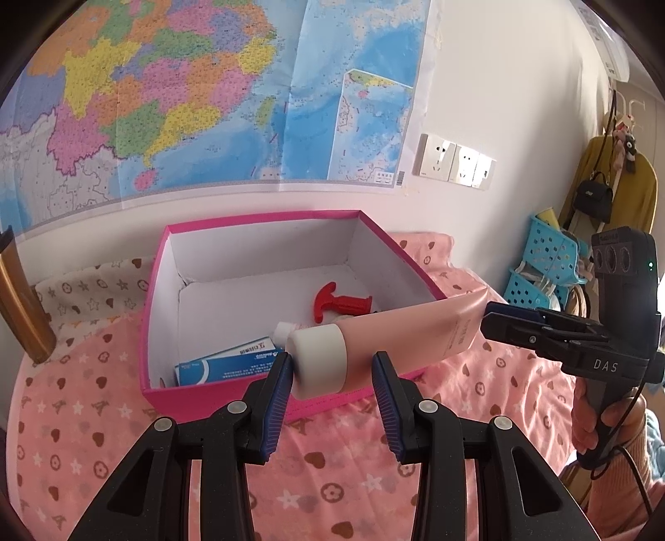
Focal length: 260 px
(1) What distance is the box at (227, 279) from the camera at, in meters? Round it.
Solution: 0.38
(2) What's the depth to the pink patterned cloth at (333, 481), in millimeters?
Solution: 192
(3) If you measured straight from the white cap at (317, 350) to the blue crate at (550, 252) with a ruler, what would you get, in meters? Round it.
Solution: 0.91
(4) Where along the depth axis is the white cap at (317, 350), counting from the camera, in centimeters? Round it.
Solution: 11
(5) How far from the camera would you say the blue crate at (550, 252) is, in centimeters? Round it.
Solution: 62
